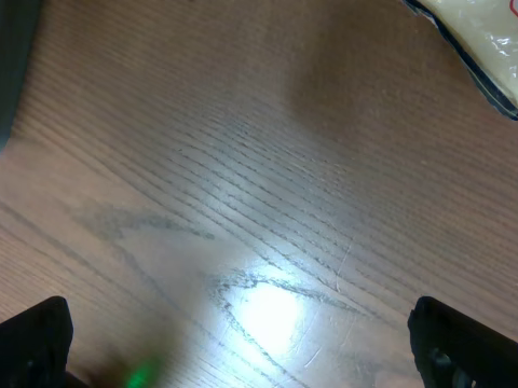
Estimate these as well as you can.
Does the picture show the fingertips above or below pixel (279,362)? In the picture, the fingertips are above pixel (279,362).
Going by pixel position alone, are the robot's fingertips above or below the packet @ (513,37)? The robot's fingertips appear below the packet @ (513,37) in the image.
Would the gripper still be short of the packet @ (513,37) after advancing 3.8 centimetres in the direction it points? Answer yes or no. Yes.
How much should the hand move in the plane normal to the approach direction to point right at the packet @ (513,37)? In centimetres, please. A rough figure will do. It's 11 centimetres right and 7 centimetres up in the gripper's frame.
